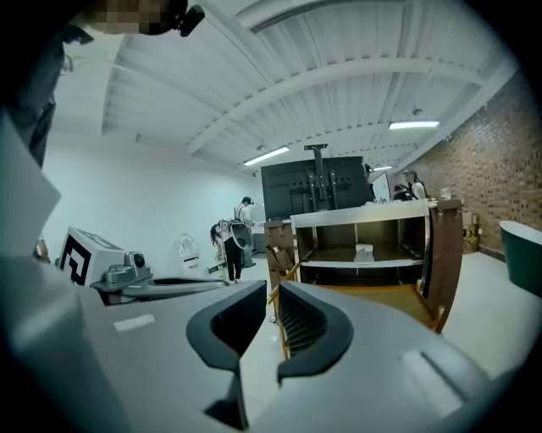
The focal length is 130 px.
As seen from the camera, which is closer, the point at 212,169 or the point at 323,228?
the point at 323,228

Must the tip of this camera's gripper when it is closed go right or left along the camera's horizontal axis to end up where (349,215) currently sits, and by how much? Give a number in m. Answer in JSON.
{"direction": "right", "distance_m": 0.398}

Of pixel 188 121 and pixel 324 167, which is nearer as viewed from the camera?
pixel 324 167

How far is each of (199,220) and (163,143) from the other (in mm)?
1795

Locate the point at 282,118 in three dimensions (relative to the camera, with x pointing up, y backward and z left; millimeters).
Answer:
(1864, -2099, -192)

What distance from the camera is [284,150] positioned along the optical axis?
8.202 feet

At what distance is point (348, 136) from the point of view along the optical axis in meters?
2.615

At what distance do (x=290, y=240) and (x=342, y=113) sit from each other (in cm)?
280.8

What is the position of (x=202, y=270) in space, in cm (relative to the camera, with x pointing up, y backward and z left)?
(-92.9, -194.4, 119.1)

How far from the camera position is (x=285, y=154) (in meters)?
3.504

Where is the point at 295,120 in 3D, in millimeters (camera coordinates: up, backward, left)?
(1903, -2177, -468)

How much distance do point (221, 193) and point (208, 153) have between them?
1.051 m

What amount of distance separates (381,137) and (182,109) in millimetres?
4737

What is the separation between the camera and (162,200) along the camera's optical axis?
1.901 m

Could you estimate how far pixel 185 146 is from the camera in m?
2.313

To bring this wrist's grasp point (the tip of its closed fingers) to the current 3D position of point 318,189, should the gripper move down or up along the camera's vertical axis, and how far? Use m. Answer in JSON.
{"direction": "up", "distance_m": 0.324}

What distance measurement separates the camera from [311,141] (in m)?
2.945

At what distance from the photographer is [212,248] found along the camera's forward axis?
104.53 inches

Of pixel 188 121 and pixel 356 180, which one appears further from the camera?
pixel 188 121

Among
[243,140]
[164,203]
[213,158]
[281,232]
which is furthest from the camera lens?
[213,158]

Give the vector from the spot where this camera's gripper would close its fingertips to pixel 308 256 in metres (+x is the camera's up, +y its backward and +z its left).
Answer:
(-0.236, -0.763, -0.265)

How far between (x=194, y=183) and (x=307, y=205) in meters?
2.467

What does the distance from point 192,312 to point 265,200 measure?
1.364 metres

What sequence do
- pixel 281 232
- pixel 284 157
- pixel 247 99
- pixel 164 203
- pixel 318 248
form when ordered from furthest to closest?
pixel 284 157 → pixel 164 203 → pixel 247 99 → pixel 318 248 → pixel 281 232

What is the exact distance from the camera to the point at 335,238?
103.5 cm

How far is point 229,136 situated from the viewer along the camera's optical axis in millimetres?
2365

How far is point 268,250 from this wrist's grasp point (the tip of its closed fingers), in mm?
796
